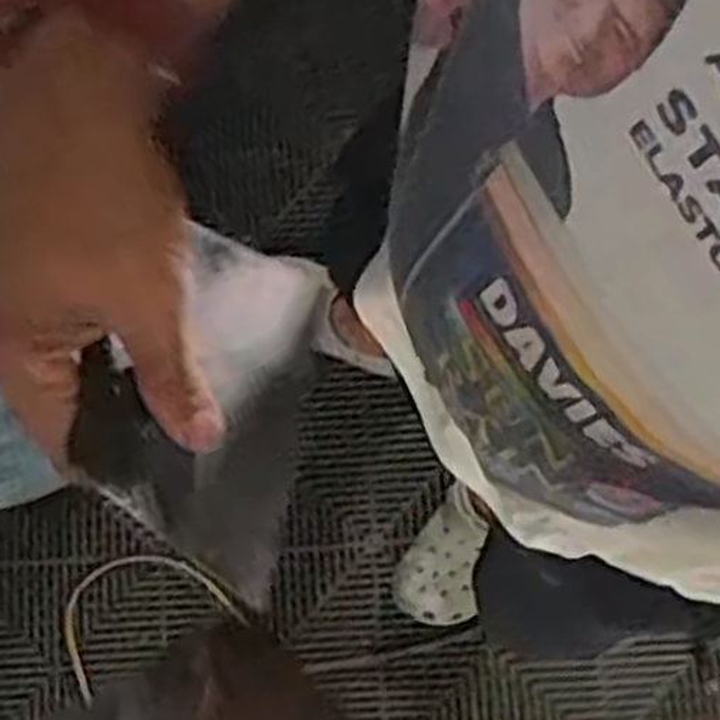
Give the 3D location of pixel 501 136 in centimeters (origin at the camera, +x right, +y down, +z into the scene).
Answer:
(4.6, -7.3, 37.9)

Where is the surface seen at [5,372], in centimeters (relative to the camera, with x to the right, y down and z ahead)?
(-11.7, 0.5, 36.1)

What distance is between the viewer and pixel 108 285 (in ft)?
1.22

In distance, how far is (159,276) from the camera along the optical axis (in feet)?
1.26

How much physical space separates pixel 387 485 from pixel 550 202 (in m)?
1.12

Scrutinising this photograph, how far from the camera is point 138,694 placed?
15.45 inches

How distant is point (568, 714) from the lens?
1401 millimetres

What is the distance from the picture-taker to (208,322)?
43.9 cm

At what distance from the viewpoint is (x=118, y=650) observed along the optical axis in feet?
4.73

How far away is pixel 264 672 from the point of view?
0.40 meters

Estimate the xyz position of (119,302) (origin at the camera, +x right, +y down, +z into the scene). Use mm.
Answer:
(-82, -19, 376)

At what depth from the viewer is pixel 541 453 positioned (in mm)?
465

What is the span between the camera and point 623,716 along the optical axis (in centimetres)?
139.2
